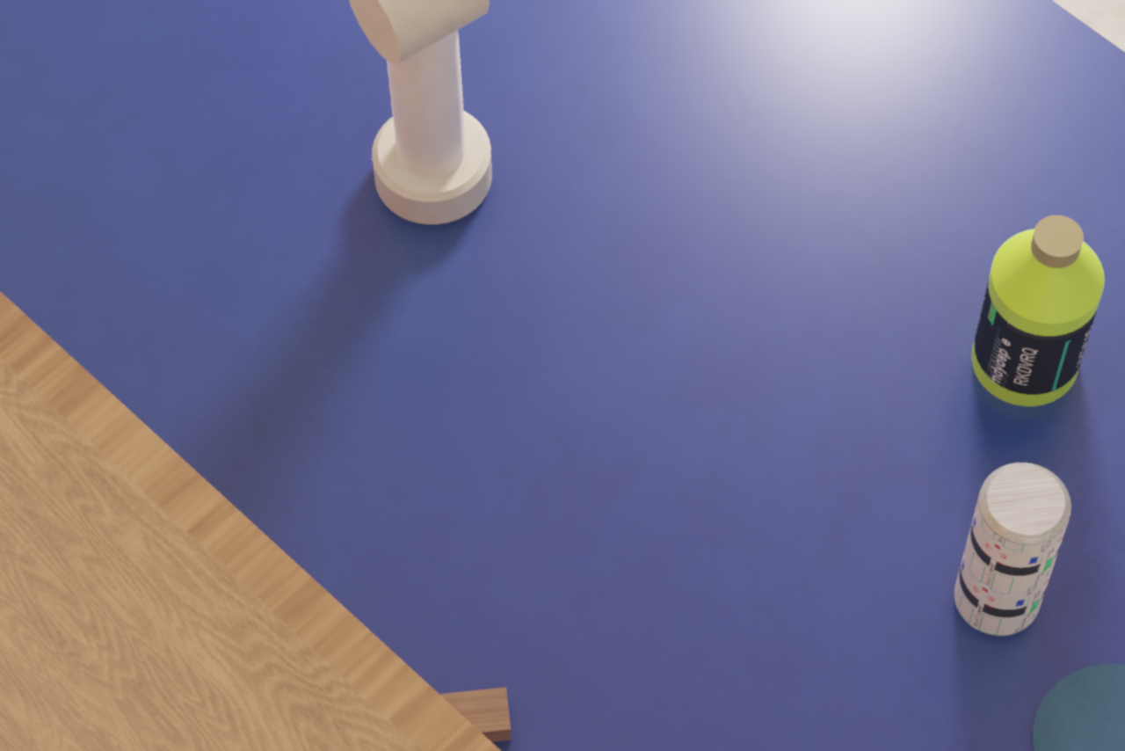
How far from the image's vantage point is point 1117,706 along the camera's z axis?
5.469 ft

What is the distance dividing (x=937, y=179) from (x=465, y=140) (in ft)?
1.05

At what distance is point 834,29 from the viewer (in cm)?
192.9

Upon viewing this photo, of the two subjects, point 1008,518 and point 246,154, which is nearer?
point 1008,518

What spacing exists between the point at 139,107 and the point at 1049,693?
735 millimetres

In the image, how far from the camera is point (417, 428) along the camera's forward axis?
5.813 ft

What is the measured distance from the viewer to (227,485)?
175.2 centimetres

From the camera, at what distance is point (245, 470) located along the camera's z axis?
1758 millimetres

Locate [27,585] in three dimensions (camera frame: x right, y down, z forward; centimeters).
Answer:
(-27.1, 10.6, 139.4)

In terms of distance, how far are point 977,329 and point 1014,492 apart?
7.76 inches

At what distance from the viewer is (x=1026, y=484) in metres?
1.60

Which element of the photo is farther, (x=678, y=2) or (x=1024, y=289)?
(x=678, y=2)

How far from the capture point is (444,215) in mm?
1837

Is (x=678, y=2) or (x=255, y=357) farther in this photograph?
(x=678, y=2)

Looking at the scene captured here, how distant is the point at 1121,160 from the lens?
187.1 centimetres

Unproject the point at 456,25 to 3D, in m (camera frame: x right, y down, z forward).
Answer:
(-0.065, -0.215, 1.692)

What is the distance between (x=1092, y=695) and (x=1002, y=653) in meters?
0.06
